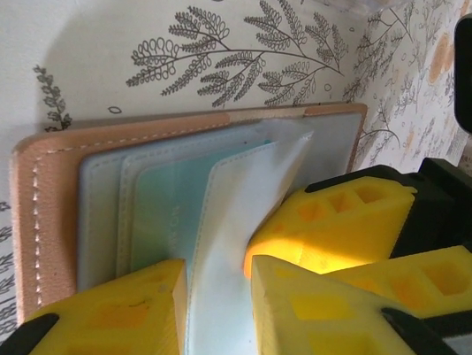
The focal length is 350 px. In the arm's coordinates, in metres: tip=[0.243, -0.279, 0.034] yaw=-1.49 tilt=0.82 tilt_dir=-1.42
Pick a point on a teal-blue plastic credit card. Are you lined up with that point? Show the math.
Teal-blue plastic credit card: at (170, 189)
Where the gripper would land if lowered vertically: (190, 254)
Error right in the picture ≈ -0.006 m
Error up in the picture ≈ 0.025 m
Picture right, in the arm's axes = (cos(yaw), sin(yaw)) = (cos(-1.49), sin(-1.49)) = (0.081, -0.997)
Picture up, in the arm's axes = (-sin(yaw), cos(yaw)) = (0.997, 0.081)
Move = error right × picture right + error up × picture up = -0.006 × (0.081, -0.997) + 0.025 × (0.997, 0.081) = (0.024, 0.008) m
Goal = tip + move = (0.243, -0.279) + (0.024, 0.008) = (0.267, -0.271) m
Length of the move = √(0.024² + 0.008²) = 0.025 m
Lined up (within 0.02 m)? 0.025 ≥ 0.02, so no
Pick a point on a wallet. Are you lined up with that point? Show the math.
Wallet: at (89, 187)
Where the gripper would land if lowered vertically: (190, 254)
Error right in the picture ≈ -0.026 m
Error up in the picture ≈ 0.034 m
Picture right, in the arm's axes = (cos(yaw), sin(yaw)) = (cos(-1.49), sin(-1.49)) = (0.081, -0.997)
Picture up, in the arm's axes = (-sin(yaw), cos(yaw)) = (0.997, 0.081)
Move = error right × picture right + error up × picture up = -0.026 × (0.081, -0.997) + 0.034 × (0.997, 0.081) = (0.032, 0.029) m
Goal = tip + move = (0.243, -0.279) + (0.032, 0.029) = (0.275, -0.250) m
Length of the move = √(0.032² + 0.029²) = 0.043 m
Lined up (within 0.02 m)? 0.043 ≥ 0.02, so no
